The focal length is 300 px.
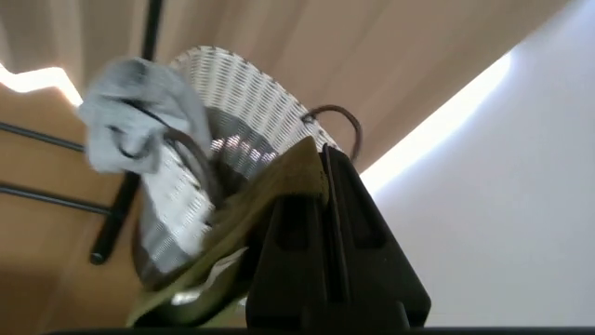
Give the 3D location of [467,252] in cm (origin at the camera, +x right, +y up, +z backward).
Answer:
(43.6, -21.2, -75.7)

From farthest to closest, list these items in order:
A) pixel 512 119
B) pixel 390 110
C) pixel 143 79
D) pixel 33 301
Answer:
1. pixel 390 110
2. pixel 512 119
3. pixel 33 301
4. pixel 143 79

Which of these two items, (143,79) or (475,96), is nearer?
(143,79)

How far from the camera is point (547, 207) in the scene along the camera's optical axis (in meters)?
0.66

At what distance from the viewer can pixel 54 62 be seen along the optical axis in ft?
2.63

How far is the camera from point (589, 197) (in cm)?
61.4

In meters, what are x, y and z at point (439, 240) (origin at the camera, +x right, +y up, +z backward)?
(0.398, -0.198, -0.826)

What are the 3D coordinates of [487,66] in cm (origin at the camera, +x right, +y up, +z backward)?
(53.5, 28.3, -82.7)

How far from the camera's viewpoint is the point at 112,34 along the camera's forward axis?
2.479 feet

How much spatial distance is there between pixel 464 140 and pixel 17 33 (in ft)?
3.86

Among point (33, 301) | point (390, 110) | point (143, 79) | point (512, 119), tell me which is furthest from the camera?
point (390, 110)

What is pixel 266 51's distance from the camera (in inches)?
32.98

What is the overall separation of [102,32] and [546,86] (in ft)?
3.56

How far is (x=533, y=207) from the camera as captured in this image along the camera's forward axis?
682 millimetres

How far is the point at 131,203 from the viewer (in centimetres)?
72.8

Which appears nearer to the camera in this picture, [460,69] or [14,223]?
[14,223]

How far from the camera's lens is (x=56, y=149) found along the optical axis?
28.51 inches

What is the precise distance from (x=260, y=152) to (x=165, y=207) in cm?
31.9

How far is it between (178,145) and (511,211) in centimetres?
75.2

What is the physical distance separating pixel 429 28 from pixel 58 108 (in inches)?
39.70

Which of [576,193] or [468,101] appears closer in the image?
[576,193]

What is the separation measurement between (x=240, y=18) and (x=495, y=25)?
2.131ft

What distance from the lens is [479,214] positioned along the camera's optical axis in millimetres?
755
